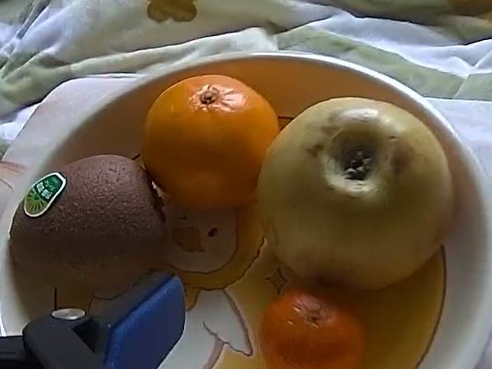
Would moving the kiwi leftward in the camera view bring it horizontally closer to the yellow-green pear-like fruit at (356, 194)?
=> no
Would the gripper need to open less wide for the small mandarin at (311, 335) than for the yellow-green pear-like fruit at (356, 194)?
=> yes
From the camera's view, is it untrue that the small mandarin at (311, 335) is not to the right of the kiwi?
=> yes
If a gripper can open just wide enough to grasp the yellow-green pear-like fruit at (356, 194), can it open wide enough to grasp the small mandarin at (311, 335)?
=> yes
Which side of the cream bowl at (480, 207) would you tap to send it away from the middle of the picture, left or right?
=> left
